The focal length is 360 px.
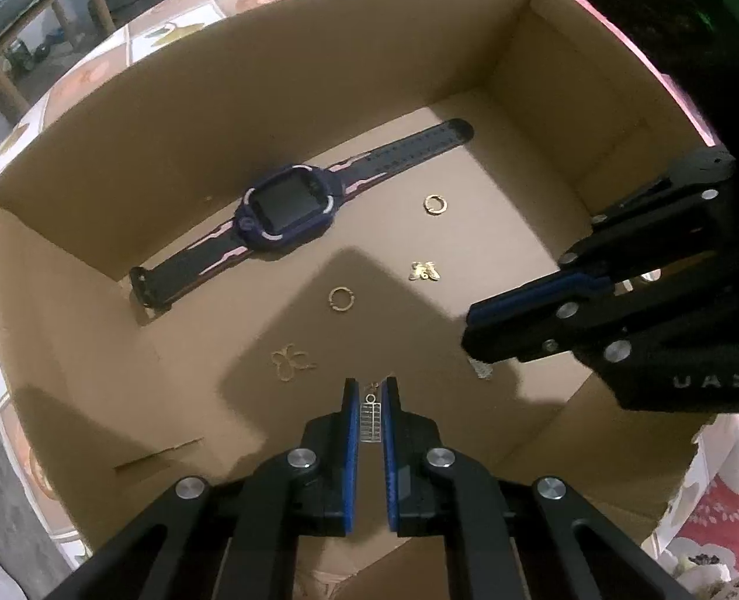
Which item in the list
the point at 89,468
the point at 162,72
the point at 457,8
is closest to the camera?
the point at 89,468

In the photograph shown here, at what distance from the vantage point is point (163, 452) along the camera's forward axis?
115 mm

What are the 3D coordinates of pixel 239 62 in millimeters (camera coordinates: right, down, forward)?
(-50, -93, 111)

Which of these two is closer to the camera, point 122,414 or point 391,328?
point 122,414

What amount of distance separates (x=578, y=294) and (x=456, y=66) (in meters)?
0.180

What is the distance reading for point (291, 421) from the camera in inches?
6.71

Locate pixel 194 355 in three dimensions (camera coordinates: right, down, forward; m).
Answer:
(-0.092, 0.029, 0.171)

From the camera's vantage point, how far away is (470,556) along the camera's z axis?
50 millimetres

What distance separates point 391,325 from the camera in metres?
0.188

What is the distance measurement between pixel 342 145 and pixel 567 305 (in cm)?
16.5

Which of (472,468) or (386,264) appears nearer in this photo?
(472,468)

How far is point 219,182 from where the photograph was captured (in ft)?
0.550

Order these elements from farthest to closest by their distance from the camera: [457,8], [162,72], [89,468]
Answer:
1. [457,8]
2. [162,72]
3. [89,468]

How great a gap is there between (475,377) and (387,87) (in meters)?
0.172

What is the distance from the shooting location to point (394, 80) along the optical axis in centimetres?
17.9

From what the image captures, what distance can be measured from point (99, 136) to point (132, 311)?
0.343ft

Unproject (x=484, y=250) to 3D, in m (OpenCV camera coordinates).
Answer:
(0.069, -0.029, 0.205)

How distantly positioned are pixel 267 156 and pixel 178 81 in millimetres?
77

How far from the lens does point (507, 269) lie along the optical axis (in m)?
0.205

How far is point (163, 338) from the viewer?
17.0cm

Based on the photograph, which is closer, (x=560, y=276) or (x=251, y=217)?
(x=560, y=276)

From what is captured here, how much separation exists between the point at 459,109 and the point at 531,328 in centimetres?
18.9

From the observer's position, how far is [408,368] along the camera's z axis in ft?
0.604
